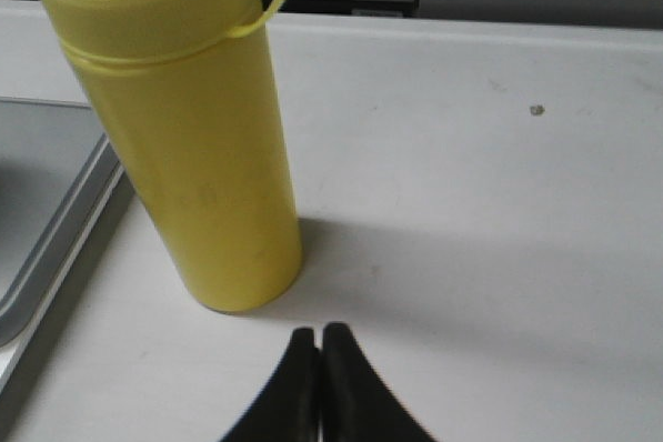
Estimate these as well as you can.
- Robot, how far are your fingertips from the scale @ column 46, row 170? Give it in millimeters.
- 226 mm.
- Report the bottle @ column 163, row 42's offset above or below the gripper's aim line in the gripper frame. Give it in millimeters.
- Up: 63 mm.
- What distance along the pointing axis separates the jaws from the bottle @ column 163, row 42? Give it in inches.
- 2.3 in.
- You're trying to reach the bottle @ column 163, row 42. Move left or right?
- Left.
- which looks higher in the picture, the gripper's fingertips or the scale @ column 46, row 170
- The scale @ column 46, row 170.
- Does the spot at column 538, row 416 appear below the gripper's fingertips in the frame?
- Yes.
